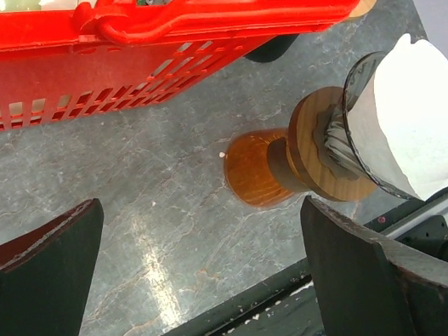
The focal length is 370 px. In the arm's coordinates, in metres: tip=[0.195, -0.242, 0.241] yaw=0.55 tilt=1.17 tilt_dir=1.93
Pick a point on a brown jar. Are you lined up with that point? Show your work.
Brown jar: at (252, 180)
Spot straight below the gripper: (106, 235)
Error right in the image ~ 0.138 m
Error up in the image ~ 0.057 m
Image right, in the arm's axes = (cos(yaw), sin(yaw)) = (cos(0.55), sin(0.55)) = (0.853, 0.523)
Image up, in the arm's axes = (-sin(yaw), cos(yaw)) = (-0.523, 0.853)
Move = error right * image right + error up * image up = 0.138 * (0.853, 0.523) + 0.057 * (-0.523, 0.853) = (0.088, 0.121) m
Goal = tip + move = (0.195, -0.242) + (0.088, 0.121) = (0.283, -0.121) m
Distance to move = sqrt(0.088**2 + 0.121**2) = 0.150 m
Lined up (within 0.02 m)? 0.150 >= 0.02, so no
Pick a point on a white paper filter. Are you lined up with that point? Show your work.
White paper filter: at (423, 119)
Spot straight below the gripper: (106, 235)
Error right in the image ~ 0.165 m
Error up in the image ~ 0.068 m
Image right, in the arm's axes = (cos(yaw), sin(yaw)) = (cos(0.55), sin(0.55)) = (0.853, 0.523)
Image up, in the arm's axes = (-sin(yaw), cos(yaw)) = (-0.523, 0.853)
Move = error right * image right + error up * image up = 0.165 * (0.853, 0.523) + 0.068 * (-0.523, 0.853) = (0.105, 0.144) m
Goal = tip + move = (0.195, -0.242) + (0.105, 0.144) = (0.300, -0.098) m
Distance to move = sqrt(0.105**2 + 0.144**2) = 0.178 m
Lined up (within 0.02 m)? 0.178 >= 0.02, so no
